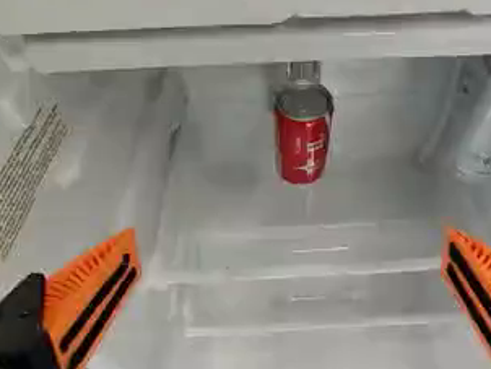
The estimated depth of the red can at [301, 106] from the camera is 0.36 meters.
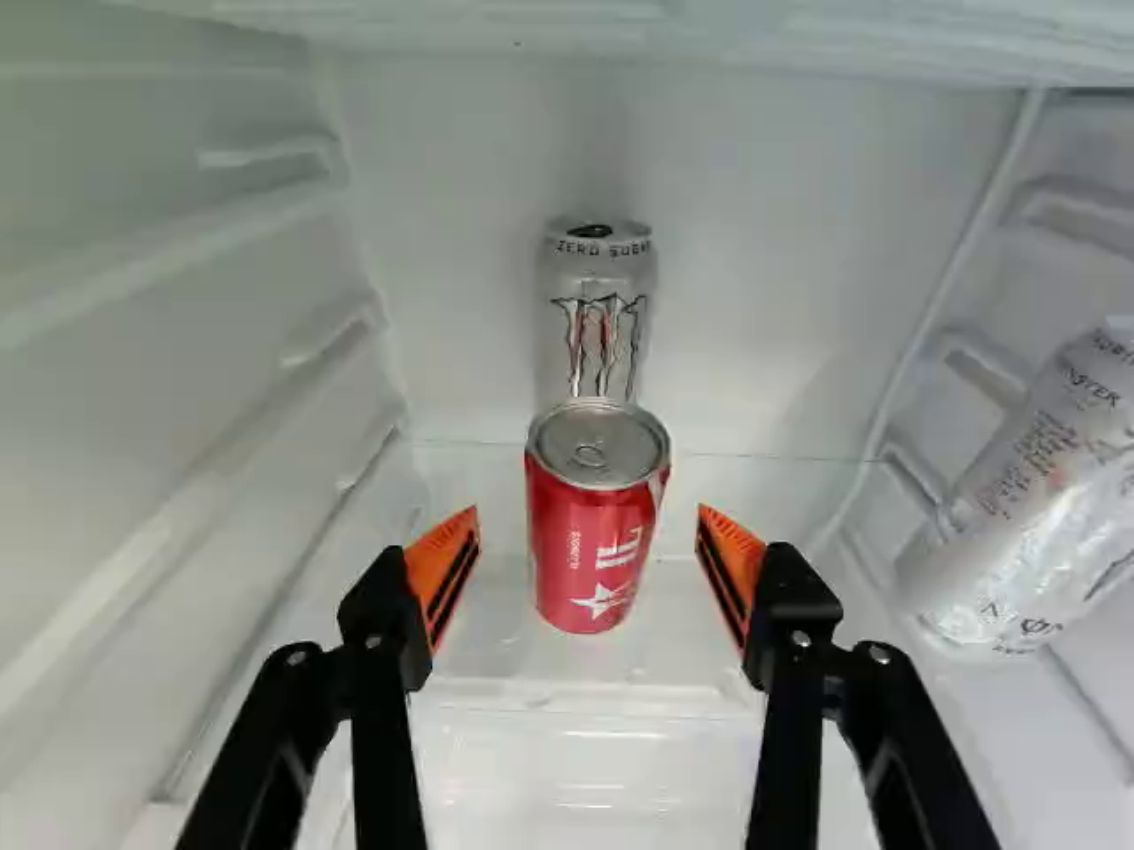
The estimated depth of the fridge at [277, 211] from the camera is 0.19 meters.
